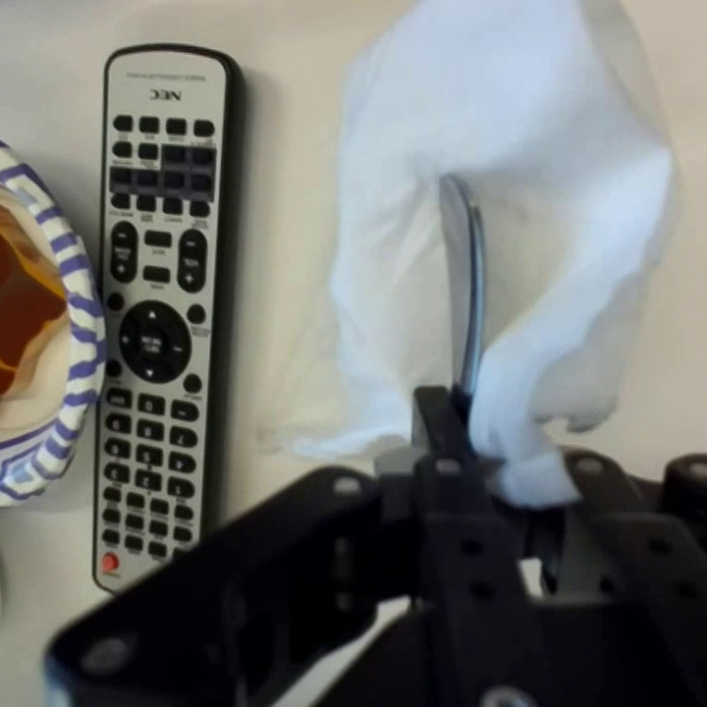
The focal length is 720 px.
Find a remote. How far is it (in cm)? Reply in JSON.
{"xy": [173, 84], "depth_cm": 23.5}
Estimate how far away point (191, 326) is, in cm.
25.1
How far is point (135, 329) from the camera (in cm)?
26.0
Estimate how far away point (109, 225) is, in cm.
25.2
